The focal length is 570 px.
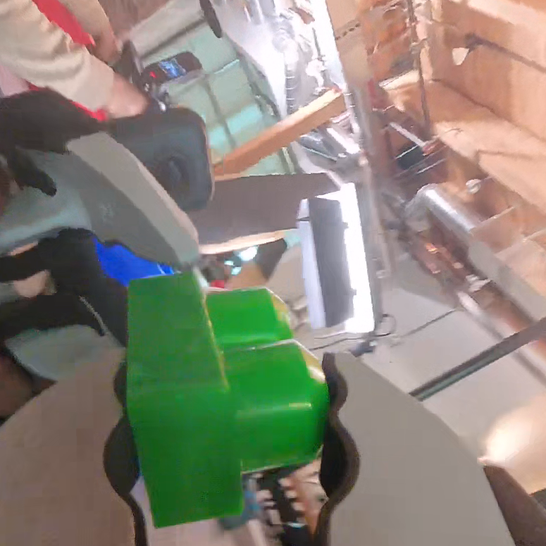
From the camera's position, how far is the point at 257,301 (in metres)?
0.140

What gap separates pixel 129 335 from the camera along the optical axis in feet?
0.391

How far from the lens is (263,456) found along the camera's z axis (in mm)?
109

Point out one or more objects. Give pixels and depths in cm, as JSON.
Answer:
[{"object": "bright green stepped plastic block", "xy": [218, 411], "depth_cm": 10.2}]

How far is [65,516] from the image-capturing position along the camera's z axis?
0.242 feet

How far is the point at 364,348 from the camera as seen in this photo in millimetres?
1160

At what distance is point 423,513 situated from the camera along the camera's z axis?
79mm
